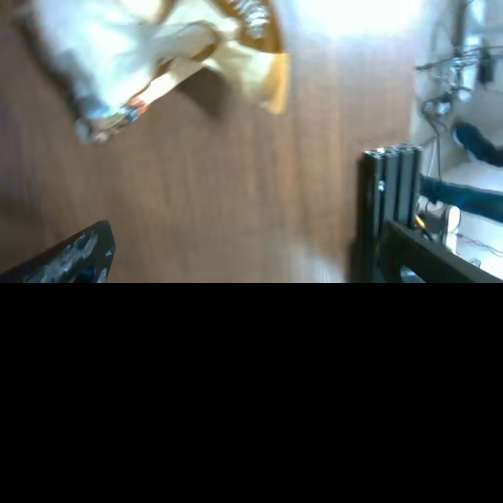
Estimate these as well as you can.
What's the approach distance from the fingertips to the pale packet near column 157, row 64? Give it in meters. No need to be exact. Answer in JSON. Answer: {"value_m": 0.12}
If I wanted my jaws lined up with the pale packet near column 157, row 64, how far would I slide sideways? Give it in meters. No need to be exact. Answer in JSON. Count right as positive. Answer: {"right_m": -0.07}
